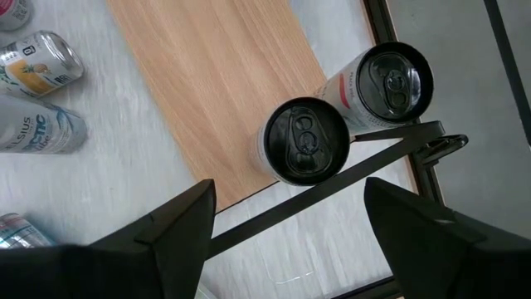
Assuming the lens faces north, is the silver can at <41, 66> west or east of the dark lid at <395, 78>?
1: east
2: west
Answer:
2
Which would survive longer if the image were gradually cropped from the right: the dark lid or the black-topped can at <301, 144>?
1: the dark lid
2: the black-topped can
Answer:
2
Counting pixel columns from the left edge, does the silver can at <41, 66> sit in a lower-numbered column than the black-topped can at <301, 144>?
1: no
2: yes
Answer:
2
